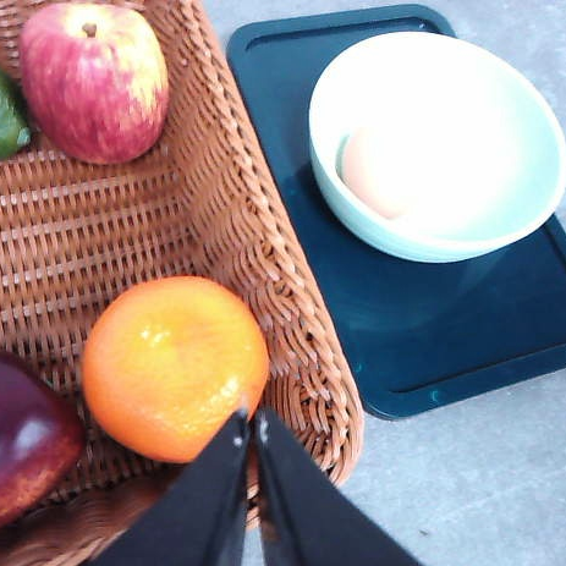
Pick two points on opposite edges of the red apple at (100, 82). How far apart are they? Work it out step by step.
Real size ≈ 6.7 cm
Opposite edges: (22, 82), (166, 82)
Size in pixels = 166 − 22 = 144 px
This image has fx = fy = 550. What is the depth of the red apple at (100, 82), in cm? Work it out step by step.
Depth = focal length × real size / size in pixels = 550 × 6.7 / 144 = 25.6 cm
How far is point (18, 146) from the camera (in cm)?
28.3
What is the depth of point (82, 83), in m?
0.25
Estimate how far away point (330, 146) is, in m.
0.32
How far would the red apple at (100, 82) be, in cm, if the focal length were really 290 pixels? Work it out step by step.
Depth = focal length × real size / size in pixels = 290 × 6.7 / 144 = 13.5 cm
